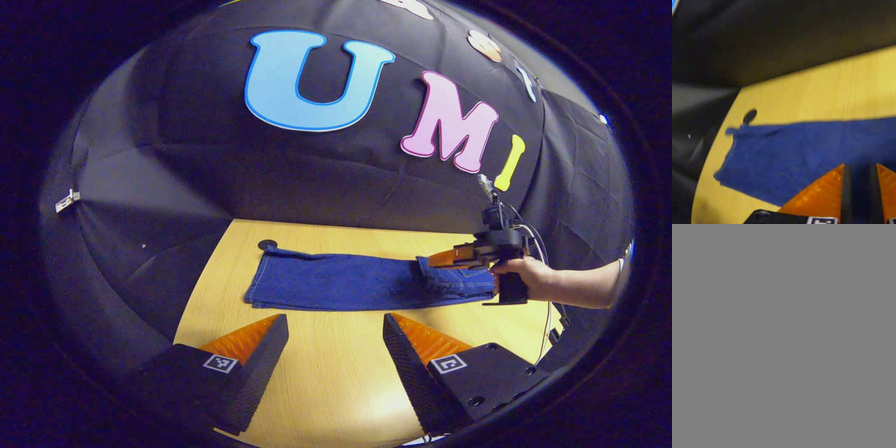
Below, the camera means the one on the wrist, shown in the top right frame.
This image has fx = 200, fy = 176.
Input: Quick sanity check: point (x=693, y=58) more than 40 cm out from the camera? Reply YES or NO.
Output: YES
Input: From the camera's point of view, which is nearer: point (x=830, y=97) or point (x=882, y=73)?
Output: point (x=882, y=73)
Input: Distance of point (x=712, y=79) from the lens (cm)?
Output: approx. 64.2 cm
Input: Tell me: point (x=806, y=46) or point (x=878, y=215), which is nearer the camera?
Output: point (x=878, y=215)
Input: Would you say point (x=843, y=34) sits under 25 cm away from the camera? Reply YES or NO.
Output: NO
